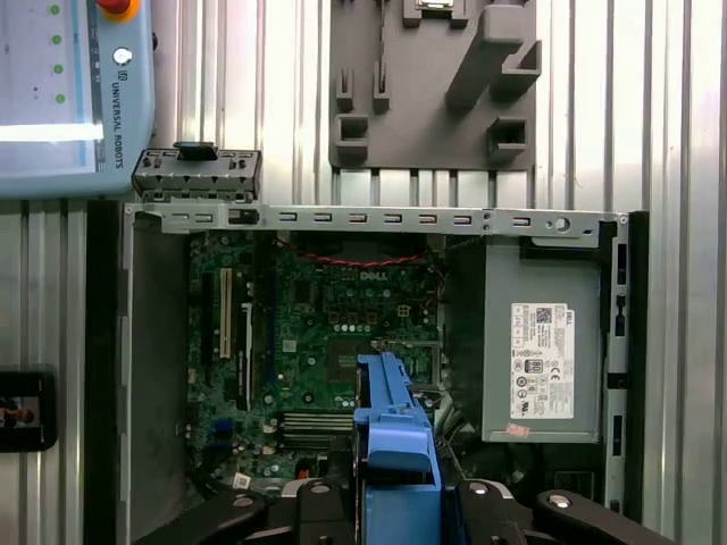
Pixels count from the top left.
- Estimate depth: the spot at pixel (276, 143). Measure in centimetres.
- Around 45.3 centimetres
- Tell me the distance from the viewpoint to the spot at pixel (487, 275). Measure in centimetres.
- Around 29.9 centimetres
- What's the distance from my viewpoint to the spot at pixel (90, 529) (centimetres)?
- Around 28.3 centimetres
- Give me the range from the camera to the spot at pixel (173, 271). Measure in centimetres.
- Around 39.3 centimetres
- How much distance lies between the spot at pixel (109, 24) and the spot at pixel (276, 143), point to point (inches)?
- Around 7.2 inches
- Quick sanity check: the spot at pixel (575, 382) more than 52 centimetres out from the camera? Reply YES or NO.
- NO
